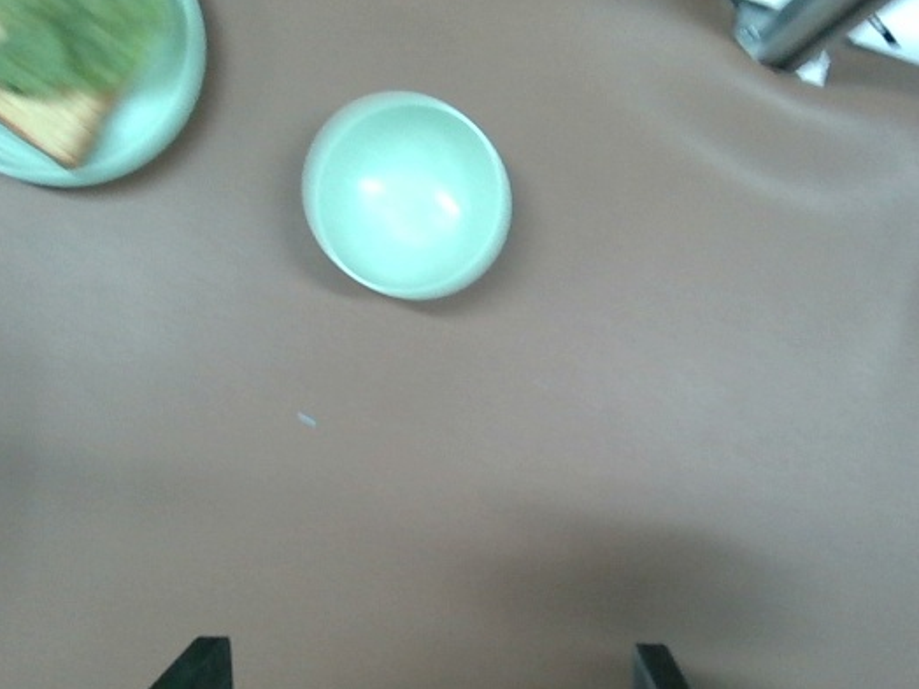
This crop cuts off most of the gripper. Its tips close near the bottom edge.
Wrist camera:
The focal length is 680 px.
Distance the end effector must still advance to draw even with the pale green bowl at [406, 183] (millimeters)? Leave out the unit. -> 355
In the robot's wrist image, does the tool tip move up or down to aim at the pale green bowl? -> up
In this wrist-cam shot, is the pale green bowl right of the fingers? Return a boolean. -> False
